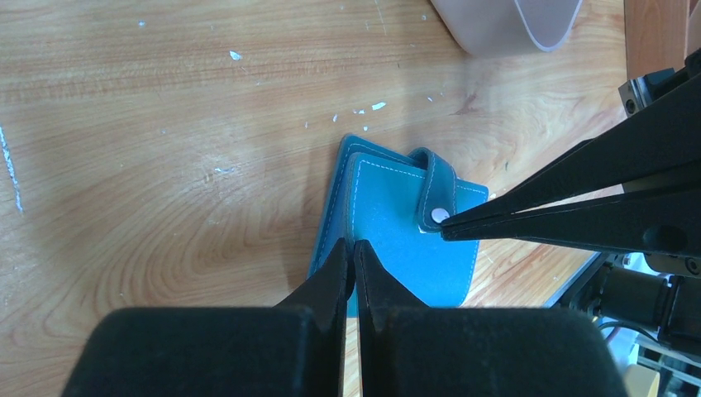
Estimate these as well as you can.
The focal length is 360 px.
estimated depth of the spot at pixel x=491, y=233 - 13.9 cm
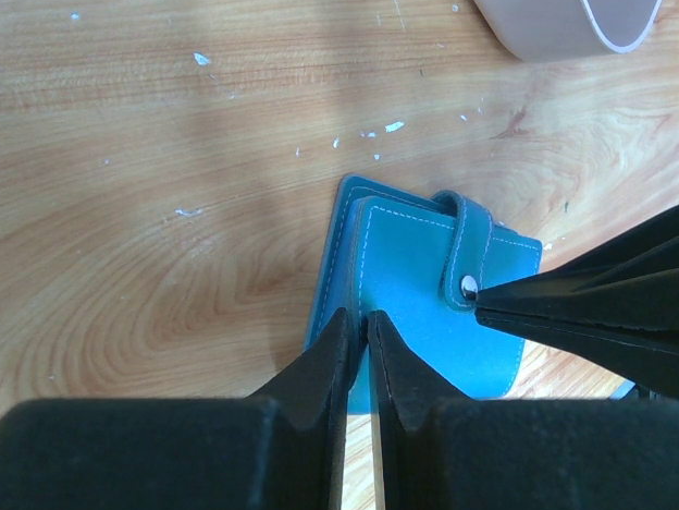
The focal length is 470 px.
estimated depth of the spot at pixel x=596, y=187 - 26.6 cm
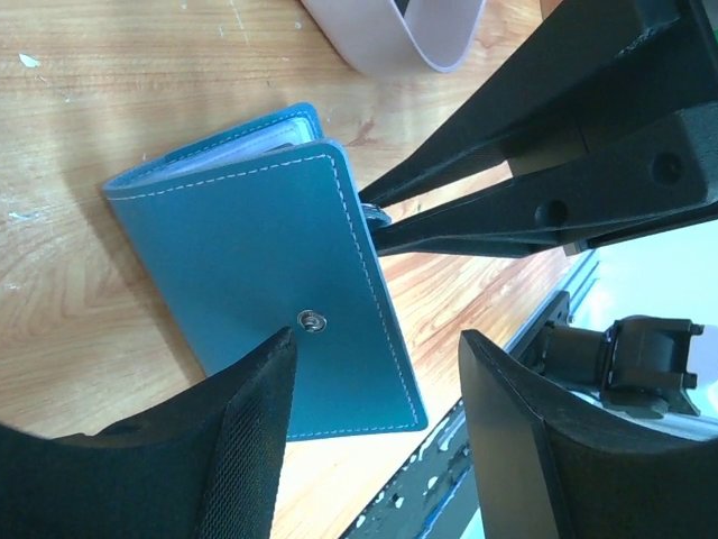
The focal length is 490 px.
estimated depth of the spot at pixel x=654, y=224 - 14.8 cm
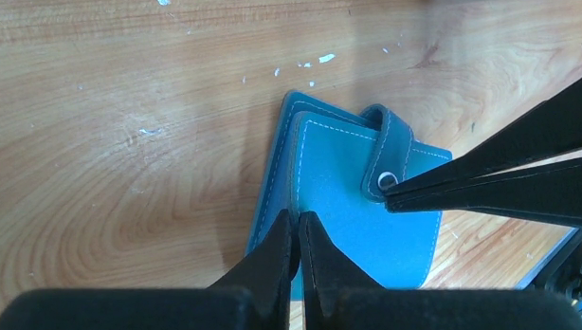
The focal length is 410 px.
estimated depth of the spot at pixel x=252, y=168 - 15.4 cm
